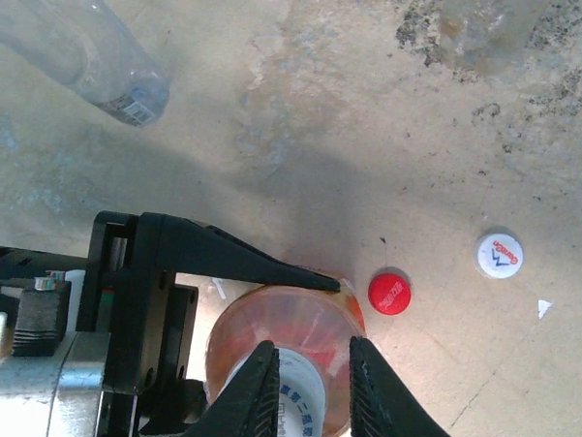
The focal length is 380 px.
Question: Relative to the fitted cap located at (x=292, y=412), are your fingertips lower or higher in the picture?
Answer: higher

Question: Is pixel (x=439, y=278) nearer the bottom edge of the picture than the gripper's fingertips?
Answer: no

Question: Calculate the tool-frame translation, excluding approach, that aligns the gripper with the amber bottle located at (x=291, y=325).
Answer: 0.009 m left, 0.024 m down

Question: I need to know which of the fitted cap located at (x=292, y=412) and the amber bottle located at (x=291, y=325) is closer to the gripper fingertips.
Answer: fitted cap

